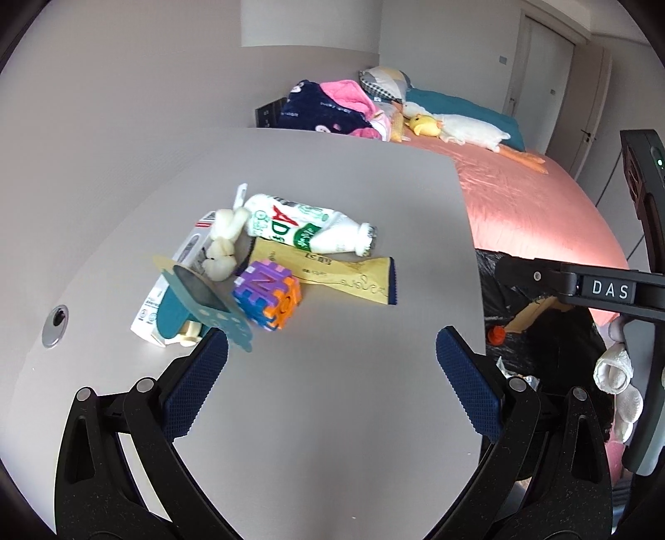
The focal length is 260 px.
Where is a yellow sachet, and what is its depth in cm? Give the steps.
Position in the image: (370, 278)
Endpoints: (248, 260), (395, 282)
Size in the image = √((395 − 248)² + (282 − 260)²) = 149 px
True size ≈ 13.9 cm
Depth = focal length × true size ÷ size in the image = 260 × 13.9 ÷ 149 = 24.3 cm
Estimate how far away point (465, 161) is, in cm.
116.9
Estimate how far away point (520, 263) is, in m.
0.13
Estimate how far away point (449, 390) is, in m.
0.17
